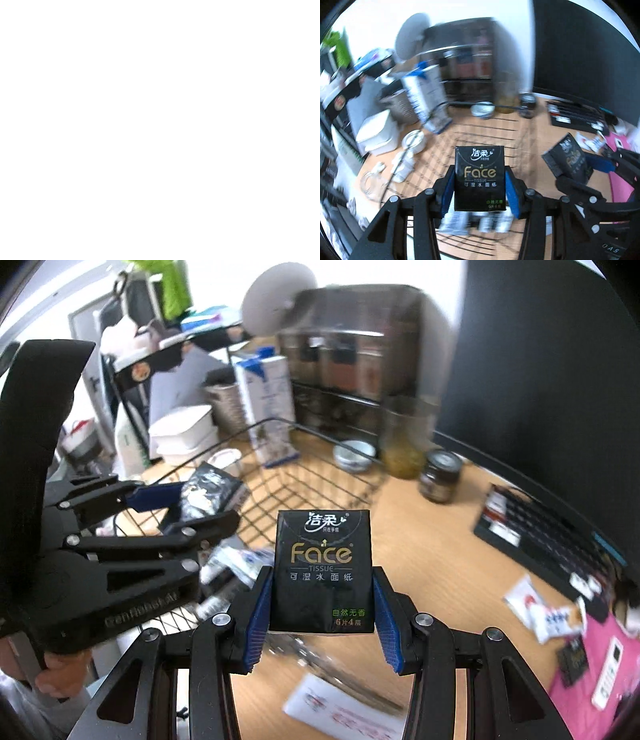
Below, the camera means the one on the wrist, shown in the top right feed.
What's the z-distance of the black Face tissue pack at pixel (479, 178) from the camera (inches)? 4.1 inches.
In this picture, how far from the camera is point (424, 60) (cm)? 32.1 centimeters.
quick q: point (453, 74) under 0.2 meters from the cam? No.
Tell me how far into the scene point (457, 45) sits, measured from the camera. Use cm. 28.0 centimeters.
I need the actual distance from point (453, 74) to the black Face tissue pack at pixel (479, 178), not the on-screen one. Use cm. 35.2 centimeters.
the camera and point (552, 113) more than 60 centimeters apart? No.
